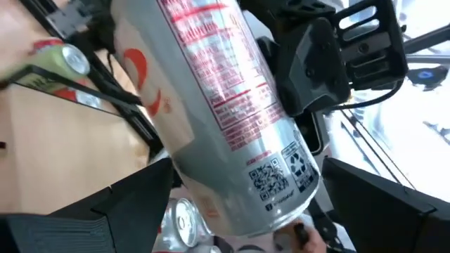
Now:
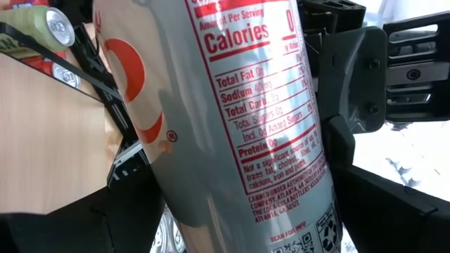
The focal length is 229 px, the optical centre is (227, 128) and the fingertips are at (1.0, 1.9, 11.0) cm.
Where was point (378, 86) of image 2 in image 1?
[335, 62]
